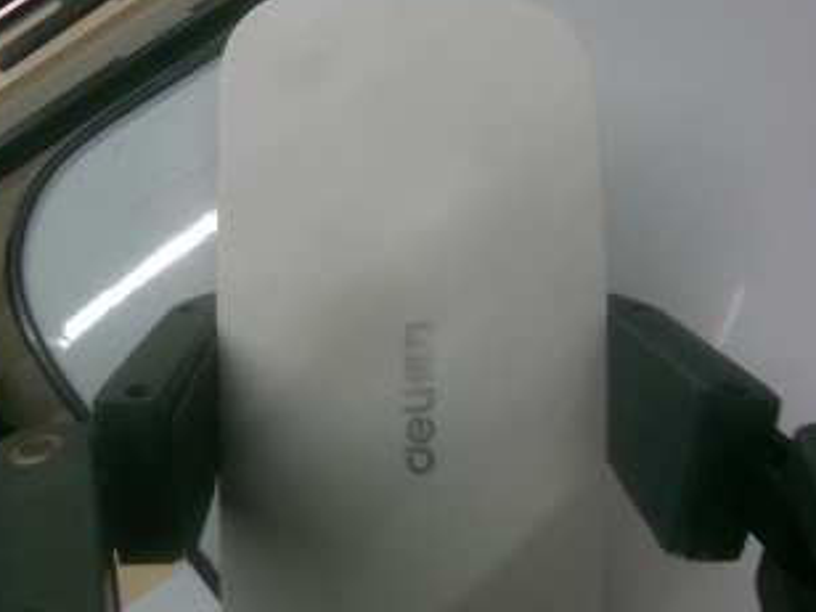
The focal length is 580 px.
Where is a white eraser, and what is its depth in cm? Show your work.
Position in the image: (411, 271)
Opposite edges: (221, 302), (605, 302)
Apparent size = 605 - 221 = 384 px
True size ≈ 6.1 cm
Distance from the camera = focal length · true size / apparent size = 580 · 6.1 / 384 = 9.2 cm
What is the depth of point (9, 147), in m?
0.830
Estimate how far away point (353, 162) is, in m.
0.093
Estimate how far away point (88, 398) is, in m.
0.115
